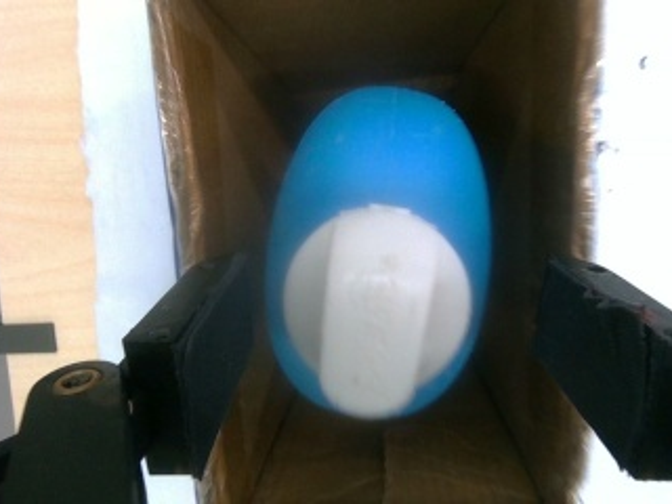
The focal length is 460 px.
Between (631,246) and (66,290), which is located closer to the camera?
(631,246)

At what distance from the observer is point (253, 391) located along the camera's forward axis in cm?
14.5

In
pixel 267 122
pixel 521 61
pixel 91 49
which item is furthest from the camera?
pixel 91 49

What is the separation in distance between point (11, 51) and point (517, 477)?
36.8 cm

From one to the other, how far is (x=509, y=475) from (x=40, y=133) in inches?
12.99

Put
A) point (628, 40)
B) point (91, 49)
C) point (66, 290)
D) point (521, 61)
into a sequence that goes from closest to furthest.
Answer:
point (521, 61)
point (628, 40)
point (91, 49)
point (66, 290)

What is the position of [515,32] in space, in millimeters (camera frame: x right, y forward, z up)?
(56, 140, 68)

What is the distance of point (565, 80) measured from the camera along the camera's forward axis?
0.352 feet

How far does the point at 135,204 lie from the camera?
0.946ft

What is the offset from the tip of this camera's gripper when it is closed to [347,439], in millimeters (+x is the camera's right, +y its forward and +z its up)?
(-9, 55, -62)

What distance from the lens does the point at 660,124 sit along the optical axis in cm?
25.0

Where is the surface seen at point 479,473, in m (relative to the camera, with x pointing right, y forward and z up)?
(0.045, 0.139, -0.069)

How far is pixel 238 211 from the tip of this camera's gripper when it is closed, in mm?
58

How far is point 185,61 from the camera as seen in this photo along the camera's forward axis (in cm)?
11.4

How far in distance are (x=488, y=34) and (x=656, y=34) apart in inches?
5.89

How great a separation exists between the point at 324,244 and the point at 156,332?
0.103ft

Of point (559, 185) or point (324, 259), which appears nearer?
point (324, 259)

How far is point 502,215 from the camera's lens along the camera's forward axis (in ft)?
0.495

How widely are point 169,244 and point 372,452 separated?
0.190 metres

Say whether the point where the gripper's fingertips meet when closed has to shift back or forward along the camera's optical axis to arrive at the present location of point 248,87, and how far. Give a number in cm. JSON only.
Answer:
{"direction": "forward", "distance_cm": 5.0}

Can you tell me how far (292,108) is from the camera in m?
0.238

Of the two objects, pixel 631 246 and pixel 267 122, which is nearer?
pixel 267 122

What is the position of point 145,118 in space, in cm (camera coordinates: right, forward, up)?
(-11.6, 28.2, 8.2)

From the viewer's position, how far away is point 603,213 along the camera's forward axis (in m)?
0.258

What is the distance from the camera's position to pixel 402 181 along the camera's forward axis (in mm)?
102

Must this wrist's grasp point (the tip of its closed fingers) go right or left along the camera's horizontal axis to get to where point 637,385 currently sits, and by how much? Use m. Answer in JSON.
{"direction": "right", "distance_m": 0.031}

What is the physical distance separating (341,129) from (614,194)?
21.3 centimetres
